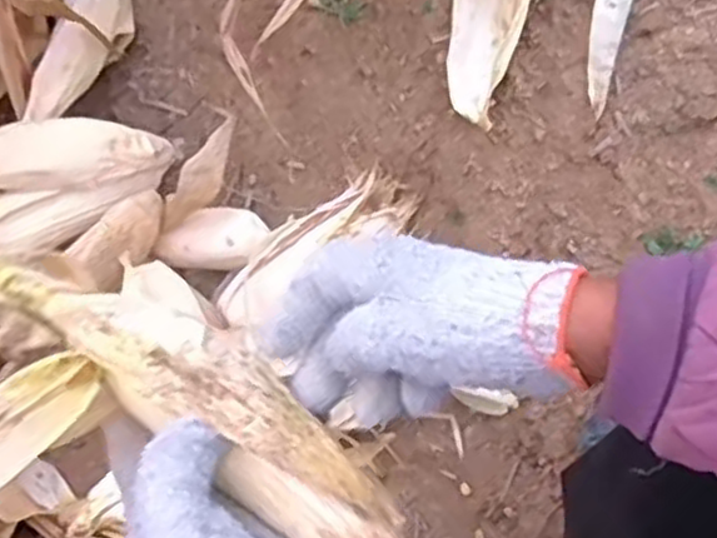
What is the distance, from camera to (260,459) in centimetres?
34.7

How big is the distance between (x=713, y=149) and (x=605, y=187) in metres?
0.094

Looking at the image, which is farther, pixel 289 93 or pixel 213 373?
pixel 289 93

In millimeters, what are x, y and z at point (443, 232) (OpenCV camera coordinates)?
(83, -35, 818)

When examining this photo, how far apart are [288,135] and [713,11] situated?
0.415 meters

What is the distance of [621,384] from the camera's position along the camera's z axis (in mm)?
321

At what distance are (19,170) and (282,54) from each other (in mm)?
266

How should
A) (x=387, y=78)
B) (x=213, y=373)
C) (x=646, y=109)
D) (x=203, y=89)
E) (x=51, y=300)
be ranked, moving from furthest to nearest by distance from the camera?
1. (x=203, y=89)
2. (x=387, y=78)
3. (x=646, y=109)
4. (x=51, y=300)
5. (x=213, y=373)

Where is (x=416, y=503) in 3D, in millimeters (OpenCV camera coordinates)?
(56, 222, 803)

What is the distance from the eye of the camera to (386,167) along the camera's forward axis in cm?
83.0

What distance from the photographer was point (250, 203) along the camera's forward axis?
0.899m

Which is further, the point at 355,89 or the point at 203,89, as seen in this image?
the point at 203,89

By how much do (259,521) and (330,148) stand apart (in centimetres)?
54.9

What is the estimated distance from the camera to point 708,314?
11.58 inches

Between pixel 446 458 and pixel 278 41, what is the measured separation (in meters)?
0.437

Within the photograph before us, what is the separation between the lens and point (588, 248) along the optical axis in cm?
73.5

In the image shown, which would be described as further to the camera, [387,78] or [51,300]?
[387,78]

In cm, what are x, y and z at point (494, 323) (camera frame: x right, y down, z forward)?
(5.2, 2.1, 32.0)

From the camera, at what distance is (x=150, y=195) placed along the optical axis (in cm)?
86.6

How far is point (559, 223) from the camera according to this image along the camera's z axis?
0.745 metres

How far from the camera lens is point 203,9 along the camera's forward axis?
93.8 centimetres

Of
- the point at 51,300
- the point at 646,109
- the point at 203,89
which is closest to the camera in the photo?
the point at 51,300

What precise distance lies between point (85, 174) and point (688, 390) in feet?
2.172
